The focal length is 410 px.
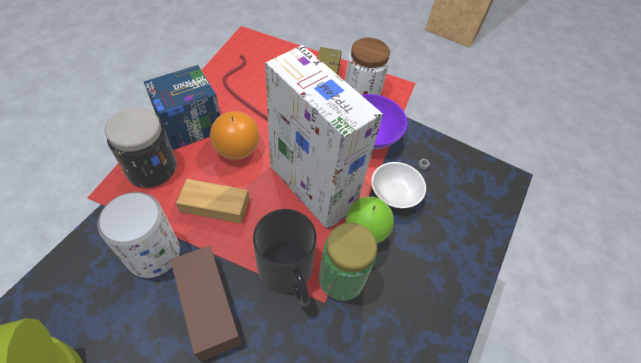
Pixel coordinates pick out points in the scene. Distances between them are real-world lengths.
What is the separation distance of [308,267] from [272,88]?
9.18 inches

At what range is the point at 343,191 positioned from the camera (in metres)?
0.55

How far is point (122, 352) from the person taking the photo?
1.657 ft

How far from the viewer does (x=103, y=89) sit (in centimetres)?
158.3

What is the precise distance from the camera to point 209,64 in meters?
0.80

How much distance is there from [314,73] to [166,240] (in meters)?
0.28

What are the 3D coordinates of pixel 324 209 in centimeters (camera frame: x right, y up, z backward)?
(0.6, -4.0, -58.4)

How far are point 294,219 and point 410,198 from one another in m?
0.21

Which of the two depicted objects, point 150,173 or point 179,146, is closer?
point 150,173

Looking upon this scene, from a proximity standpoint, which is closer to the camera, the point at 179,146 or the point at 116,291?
the point at 116,291

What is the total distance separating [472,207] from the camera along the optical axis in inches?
26.02

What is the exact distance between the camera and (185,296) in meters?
0.51

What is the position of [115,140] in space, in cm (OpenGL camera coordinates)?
(-28.0, 5.6, -55.2)

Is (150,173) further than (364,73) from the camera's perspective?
No

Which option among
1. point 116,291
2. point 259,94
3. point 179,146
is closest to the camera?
point 116,291

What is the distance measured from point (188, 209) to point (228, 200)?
6.1cm

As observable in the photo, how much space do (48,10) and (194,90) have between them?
169.6 centimetres

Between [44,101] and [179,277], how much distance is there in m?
1.40

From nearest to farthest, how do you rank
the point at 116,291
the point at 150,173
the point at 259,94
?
the point at 116,291 < the point at 150,173 < the point at 259,94

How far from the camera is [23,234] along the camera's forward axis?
1228 millimetres

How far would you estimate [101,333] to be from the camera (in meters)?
0.52

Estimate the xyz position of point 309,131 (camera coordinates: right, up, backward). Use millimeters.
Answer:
(-14, 62, -496)

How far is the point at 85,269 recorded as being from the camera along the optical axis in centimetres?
55.9
